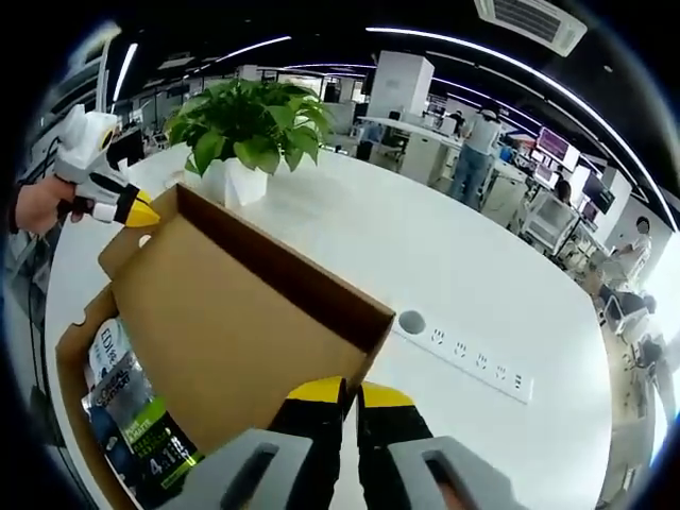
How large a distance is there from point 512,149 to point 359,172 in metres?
5.85

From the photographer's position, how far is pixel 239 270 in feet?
0.60

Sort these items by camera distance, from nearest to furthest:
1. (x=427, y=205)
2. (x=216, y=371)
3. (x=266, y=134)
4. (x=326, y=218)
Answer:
1. (x=216, y=371)
2. (x=266, y=134)
3. (x=326, y=218)
4. (x=427, y=205)

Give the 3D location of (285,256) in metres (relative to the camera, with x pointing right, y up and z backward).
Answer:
(-0.047, 0.013, -0.159)

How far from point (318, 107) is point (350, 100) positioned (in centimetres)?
569.1

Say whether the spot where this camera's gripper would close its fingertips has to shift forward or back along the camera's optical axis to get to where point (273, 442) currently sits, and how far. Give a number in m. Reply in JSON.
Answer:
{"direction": "back", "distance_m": 0.076}

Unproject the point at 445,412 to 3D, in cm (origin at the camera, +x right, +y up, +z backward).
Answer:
(11.8, -17.1, -22.1)

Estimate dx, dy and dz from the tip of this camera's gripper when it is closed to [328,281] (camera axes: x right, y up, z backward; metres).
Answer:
(-0.025, 0.051, -0.020)

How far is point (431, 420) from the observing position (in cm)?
21.3

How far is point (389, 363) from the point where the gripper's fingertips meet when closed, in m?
0.15

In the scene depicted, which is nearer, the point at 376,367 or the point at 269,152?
the point at 376,367

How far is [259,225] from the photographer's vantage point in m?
0.42

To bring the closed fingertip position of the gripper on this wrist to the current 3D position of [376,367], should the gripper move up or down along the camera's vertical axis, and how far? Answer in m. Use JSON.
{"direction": "down", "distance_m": 0.059}

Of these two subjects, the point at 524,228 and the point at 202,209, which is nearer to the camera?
the point at 202,209

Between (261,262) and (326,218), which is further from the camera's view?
(326,218)

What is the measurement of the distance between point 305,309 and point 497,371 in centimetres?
30.5

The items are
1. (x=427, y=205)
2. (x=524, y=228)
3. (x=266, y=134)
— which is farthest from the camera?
(x=524, y=228)

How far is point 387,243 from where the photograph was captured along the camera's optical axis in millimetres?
439

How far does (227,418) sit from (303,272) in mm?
119

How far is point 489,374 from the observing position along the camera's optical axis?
26.3 centimetres

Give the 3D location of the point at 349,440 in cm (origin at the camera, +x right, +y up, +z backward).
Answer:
(-0.1, -17.4, -18.9)

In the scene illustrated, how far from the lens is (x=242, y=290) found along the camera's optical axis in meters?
0.17

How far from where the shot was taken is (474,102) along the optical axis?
3.96m

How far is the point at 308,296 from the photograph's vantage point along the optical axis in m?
0.17

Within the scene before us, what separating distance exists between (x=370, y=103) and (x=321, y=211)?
492.6cm

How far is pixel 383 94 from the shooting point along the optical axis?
363.6cm

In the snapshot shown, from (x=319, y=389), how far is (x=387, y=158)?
421.2 cm
